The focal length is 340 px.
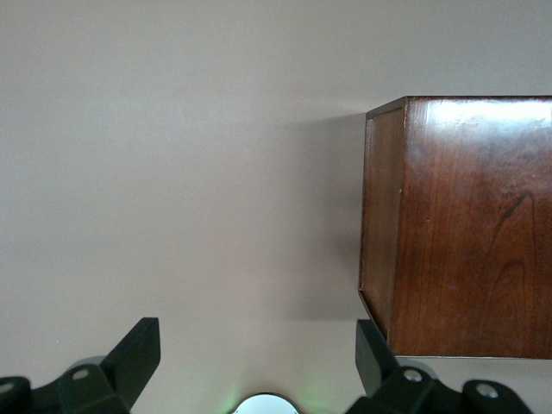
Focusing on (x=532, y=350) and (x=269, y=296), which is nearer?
(x=532, y=350)

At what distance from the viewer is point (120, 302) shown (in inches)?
27.04

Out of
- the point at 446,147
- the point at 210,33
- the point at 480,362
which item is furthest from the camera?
the point at 480,362

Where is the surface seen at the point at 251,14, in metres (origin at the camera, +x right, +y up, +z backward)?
(-0.047, 0.341, -0.575)

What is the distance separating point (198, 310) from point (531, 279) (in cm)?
56.7

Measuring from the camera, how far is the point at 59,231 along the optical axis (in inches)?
26.03

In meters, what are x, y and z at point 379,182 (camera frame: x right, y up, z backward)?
(0.155, 0.043, -0.513)

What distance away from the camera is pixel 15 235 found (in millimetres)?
665

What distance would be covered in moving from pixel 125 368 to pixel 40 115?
67.8 centimetres

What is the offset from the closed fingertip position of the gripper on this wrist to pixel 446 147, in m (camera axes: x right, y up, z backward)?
(0.213, 0.139, -0.238)

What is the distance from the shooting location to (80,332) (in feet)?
2.305

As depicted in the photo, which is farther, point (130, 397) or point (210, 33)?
point (210, 33)

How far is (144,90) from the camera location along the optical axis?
606 mm

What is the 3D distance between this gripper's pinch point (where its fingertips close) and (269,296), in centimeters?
52.3

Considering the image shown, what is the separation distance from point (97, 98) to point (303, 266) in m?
0.499

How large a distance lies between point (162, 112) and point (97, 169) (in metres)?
0.170

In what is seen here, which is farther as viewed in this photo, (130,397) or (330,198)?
(330,198)

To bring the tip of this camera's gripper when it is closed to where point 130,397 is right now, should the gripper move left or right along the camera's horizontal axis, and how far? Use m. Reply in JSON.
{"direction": "left", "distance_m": 0.048}

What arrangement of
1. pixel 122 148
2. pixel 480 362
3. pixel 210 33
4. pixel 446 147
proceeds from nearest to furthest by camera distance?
pixel 446 147
pixel 210 33
pixel 122 148
pixel 480 362

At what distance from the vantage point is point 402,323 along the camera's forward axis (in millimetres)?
448

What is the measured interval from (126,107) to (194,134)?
0.442ft

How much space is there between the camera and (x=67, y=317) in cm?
69.7

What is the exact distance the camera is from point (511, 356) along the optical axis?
0.449m

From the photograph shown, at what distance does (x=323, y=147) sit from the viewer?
0.615 m

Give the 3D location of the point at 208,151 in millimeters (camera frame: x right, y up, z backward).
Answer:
(-131, 111, -623)

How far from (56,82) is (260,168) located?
0.406 metres

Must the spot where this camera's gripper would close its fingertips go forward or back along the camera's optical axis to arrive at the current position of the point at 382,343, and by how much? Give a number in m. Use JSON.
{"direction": "back", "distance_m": 0.037}
